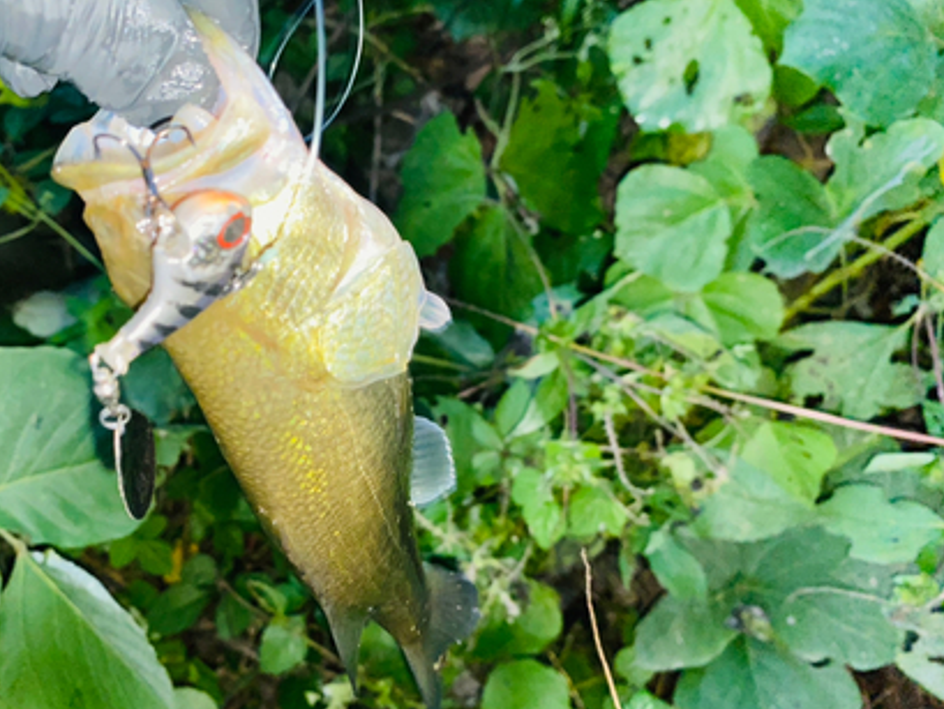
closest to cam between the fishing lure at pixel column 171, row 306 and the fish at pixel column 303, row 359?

The fishing lure.

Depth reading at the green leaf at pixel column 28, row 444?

11.6 in.

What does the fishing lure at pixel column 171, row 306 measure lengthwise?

3.1 in.

